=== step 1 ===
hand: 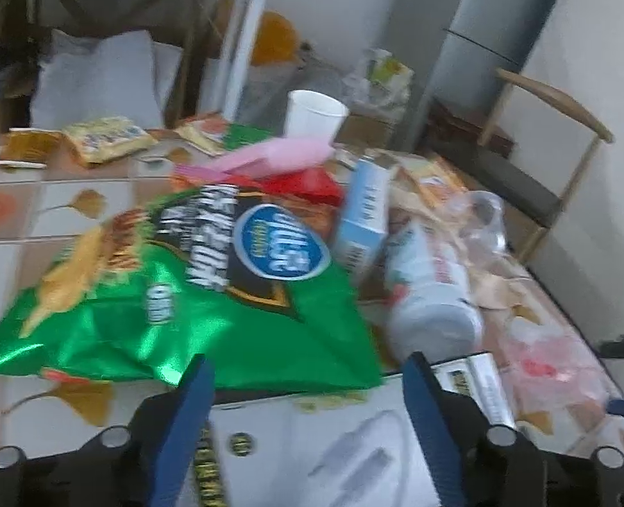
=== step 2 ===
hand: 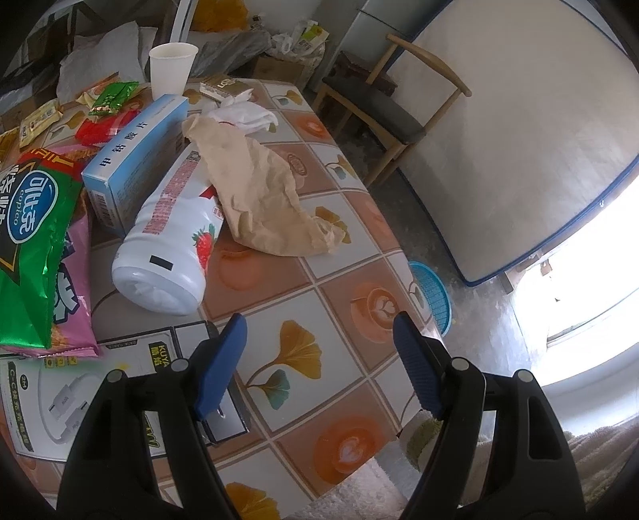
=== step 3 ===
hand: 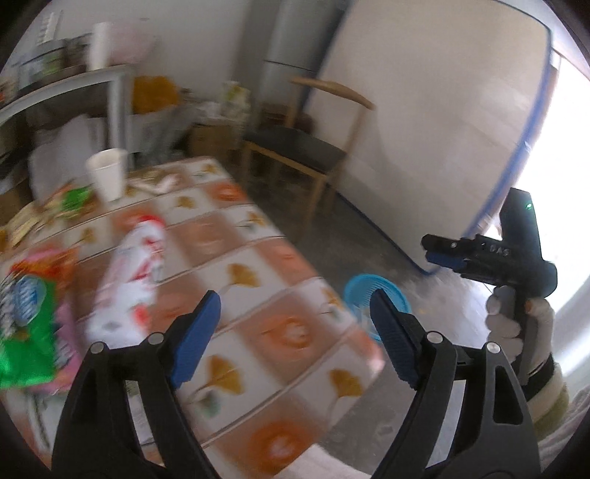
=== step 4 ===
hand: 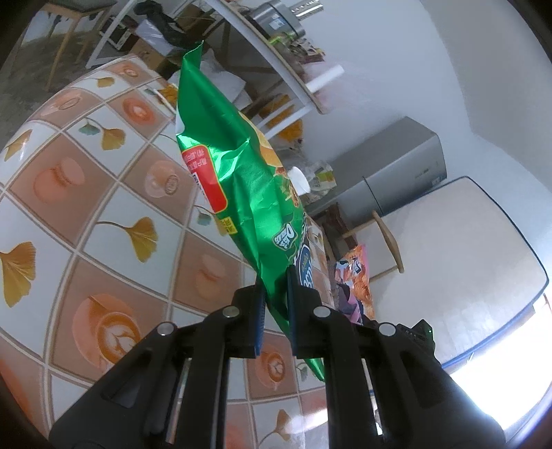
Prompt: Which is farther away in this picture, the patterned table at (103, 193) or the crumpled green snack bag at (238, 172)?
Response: patterned table

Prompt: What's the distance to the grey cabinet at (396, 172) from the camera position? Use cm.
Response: 169.9

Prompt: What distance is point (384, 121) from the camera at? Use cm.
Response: 195.2

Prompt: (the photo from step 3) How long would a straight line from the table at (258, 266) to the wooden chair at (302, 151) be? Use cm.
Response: 70.5

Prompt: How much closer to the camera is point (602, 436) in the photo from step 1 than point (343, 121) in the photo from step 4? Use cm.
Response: 175.0

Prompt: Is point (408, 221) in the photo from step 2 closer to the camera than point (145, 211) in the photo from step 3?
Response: no

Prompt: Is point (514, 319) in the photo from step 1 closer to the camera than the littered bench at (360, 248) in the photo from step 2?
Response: no

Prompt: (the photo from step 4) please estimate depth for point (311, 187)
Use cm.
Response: 192.7

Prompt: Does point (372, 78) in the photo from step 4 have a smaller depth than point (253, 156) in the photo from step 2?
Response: no

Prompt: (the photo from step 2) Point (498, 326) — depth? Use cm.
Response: 116.7

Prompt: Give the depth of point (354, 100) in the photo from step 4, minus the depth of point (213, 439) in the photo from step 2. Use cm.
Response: 73.9

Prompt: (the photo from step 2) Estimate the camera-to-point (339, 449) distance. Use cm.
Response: 15.0

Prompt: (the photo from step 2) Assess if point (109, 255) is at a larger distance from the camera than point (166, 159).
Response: no

